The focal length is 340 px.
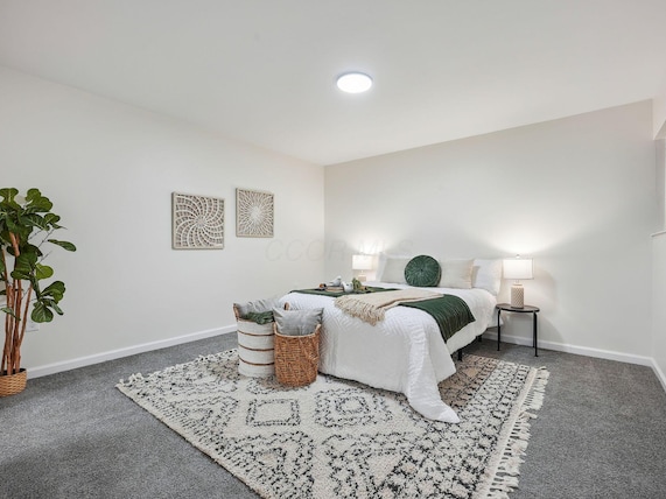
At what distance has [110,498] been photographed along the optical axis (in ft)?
4.88

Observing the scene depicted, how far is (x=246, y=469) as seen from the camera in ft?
5.39

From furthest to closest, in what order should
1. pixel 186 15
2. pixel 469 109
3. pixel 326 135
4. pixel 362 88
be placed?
pixel 326 135, pixel 469 109, pixel 362 88, pixel 186 15

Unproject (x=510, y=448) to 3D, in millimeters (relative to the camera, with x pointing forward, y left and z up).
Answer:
(1790, -945, -1058)

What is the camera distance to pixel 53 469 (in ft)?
5.54

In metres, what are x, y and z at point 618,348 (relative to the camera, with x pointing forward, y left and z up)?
(3.22, -2.76, -0.95)

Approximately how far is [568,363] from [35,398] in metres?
4.40

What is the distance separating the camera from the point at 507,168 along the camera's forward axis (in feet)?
12.8

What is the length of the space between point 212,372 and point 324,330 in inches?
40.4

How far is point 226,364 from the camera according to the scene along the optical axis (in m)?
3.09

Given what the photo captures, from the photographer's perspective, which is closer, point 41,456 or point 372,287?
point 41,456

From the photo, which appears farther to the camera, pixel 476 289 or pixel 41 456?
pixel 476 289

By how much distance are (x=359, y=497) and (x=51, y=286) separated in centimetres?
269

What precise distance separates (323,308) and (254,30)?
6.72ft

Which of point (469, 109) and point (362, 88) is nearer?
point (362, 88)

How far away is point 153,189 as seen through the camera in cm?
360

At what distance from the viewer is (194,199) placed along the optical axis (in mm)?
3917

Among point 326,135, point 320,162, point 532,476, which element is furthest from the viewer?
point 320,162

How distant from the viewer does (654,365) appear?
116 inches

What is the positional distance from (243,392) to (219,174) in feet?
8.91

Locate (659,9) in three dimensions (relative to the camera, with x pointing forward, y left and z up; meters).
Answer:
(1.94, -1.90, 1.39)

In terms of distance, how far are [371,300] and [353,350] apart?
1.35ft

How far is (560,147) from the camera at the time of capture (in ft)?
11.6
